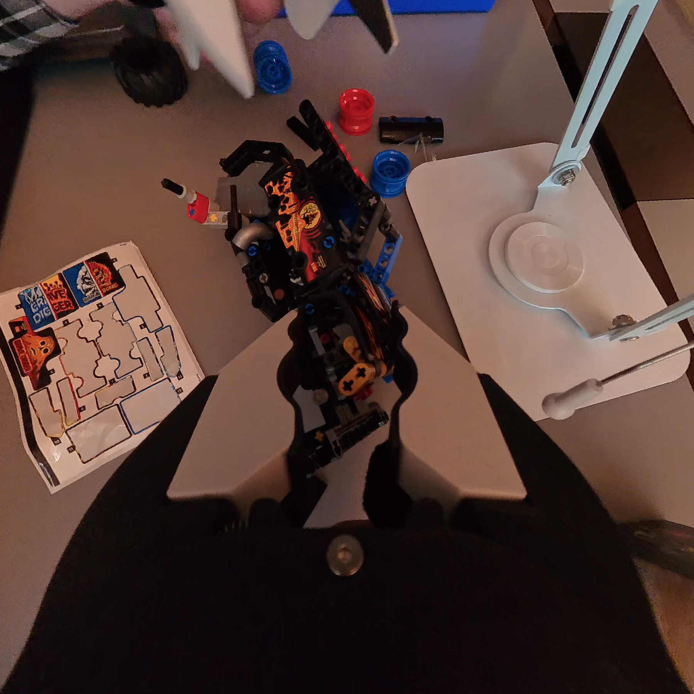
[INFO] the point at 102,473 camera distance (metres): 0.194
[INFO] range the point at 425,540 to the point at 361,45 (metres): 0.424
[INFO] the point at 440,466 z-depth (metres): 0.068
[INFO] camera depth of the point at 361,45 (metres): 0.308
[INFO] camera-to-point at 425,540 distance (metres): 0.052
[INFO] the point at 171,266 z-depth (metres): 0.233
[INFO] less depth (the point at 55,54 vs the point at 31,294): point at 31,294
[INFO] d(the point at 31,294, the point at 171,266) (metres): 0.096
